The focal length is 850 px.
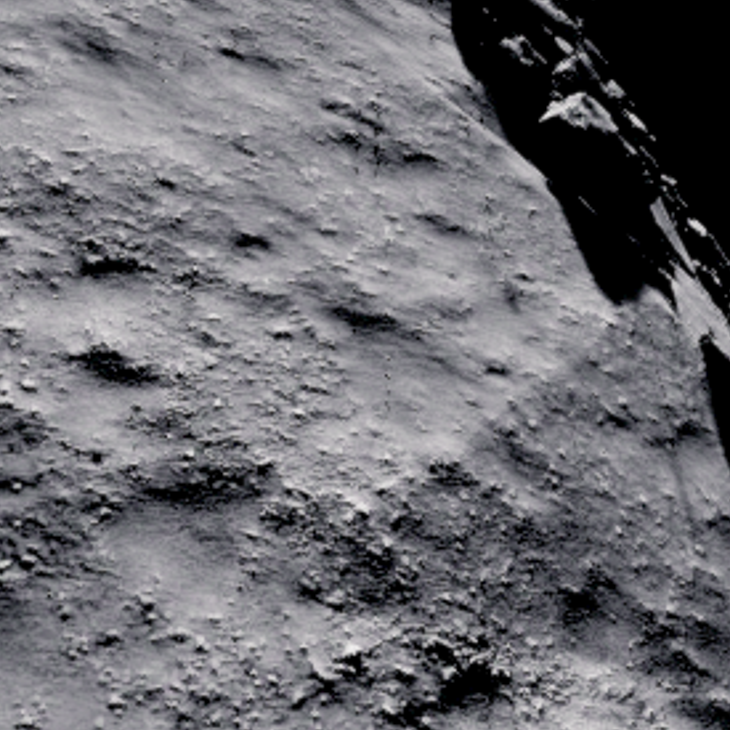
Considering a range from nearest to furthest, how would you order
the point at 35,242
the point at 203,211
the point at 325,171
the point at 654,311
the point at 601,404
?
1. the point at 35,242
2. the point at 203,211
3. the point at 601,404
4. the point at 325,171
5. the point at 654,311

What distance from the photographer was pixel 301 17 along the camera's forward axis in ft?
34.9

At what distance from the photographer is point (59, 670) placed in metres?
4.90

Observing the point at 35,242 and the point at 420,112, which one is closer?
the point at 35,242

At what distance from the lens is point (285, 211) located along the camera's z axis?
26.8 ft

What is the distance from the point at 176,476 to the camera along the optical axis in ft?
19.3

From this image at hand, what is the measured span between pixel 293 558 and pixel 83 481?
1.45 m

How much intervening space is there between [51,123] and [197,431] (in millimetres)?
3535

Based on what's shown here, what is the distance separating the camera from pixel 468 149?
10.1m

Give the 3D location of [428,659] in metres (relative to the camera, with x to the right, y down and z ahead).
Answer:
(0.42, 1.90, 5.81)

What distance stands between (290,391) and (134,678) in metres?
2.43

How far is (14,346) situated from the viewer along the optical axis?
20.0 ft

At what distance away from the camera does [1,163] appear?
7.16 m

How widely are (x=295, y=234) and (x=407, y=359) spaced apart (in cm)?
166

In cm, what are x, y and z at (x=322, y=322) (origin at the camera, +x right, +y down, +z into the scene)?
(-36, -40, 739)

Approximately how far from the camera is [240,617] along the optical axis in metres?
5.42

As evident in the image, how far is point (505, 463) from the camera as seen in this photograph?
720 centimetres

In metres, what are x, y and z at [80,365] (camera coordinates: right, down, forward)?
(-2.04, -0.03, 6.17)

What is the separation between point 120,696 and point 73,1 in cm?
739

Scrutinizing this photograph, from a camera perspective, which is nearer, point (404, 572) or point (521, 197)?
point (404, 572)

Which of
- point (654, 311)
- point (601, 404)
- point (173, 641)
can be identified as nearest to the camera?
point (173, 641)

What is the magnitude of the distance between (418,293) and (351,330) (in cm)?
101

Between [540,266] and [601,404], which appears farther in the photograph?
[540,266]
